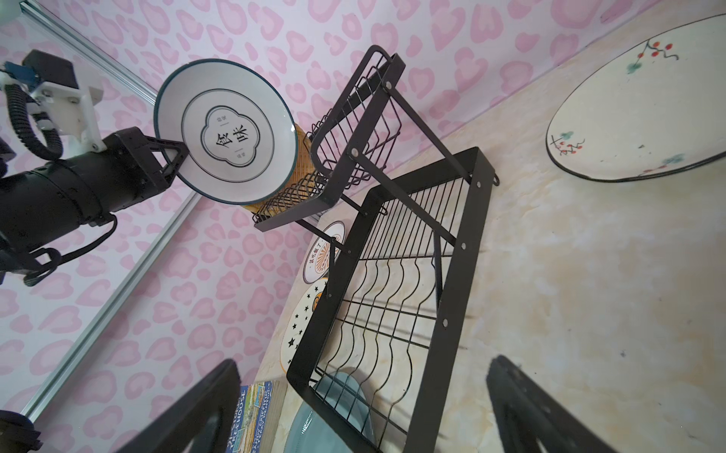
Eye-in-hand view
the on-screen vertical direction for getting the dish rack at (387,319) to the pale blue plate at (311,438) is down
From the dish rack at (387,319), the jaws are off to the left as seen in the photo.
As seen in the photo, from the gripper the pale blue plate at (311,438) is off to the left.
